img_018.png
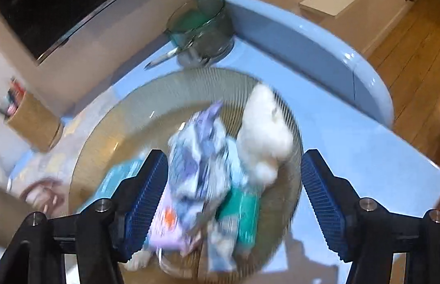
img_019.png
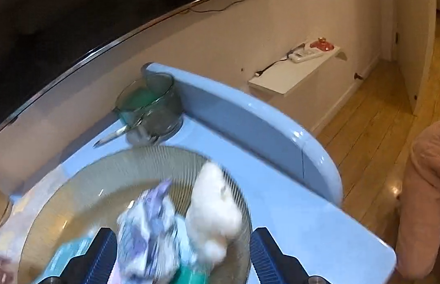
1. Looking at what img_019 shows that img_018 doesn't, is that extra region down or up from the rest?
Up.
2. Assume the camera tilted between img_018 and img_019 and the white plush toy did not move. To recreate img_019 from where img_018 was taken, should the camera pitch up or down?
Up.
